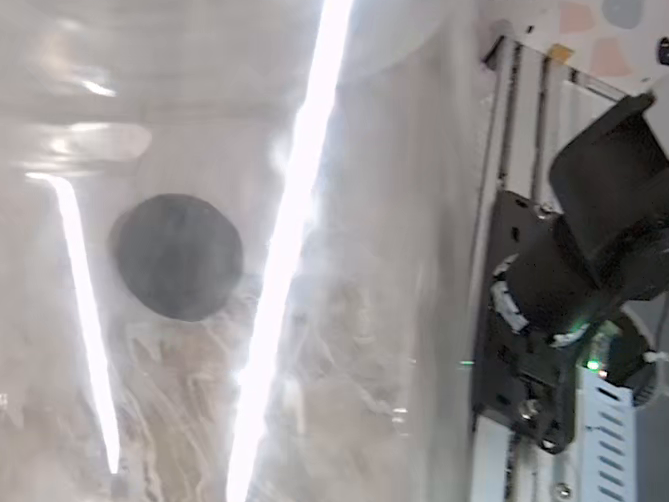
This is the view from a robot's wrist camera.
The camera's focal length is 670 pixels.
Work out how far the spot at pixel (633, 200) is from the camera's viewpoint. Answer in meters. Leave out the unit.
0.420
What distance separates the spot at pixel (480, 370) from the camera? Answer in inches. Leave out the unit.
18.7
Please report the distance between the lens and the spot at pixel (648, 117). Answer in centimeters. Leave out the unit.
42.3
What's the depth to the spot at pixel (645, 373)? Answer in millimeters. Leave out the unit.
547
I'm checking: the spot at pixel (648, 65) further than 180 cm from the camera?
nope
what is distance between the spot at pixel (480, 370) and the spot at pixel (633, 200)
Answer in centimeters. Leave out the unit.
12.9
